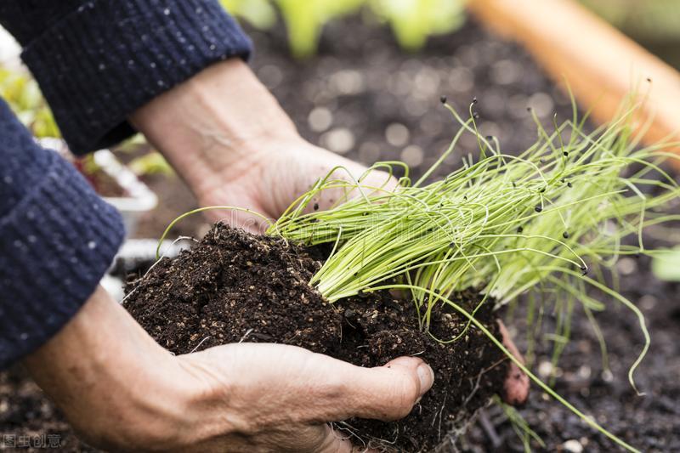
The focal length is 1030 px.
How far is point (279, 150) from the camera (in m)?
0.590
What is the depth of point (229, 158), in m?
0.608
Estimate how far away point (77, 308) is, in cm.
40.8
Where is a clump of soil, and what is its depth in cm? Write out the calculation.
Pixel: (302, 318)
Endpoints: (151, 269), (501, 389)
Apparent size = sqrt((501 - 151)^2 + (389 - 269)^2) = 370 px
Real size: about 17.5 cm
Depth = focal length * real size / apparent size = 1030 * 17.5 / 370 = 48.7 cm
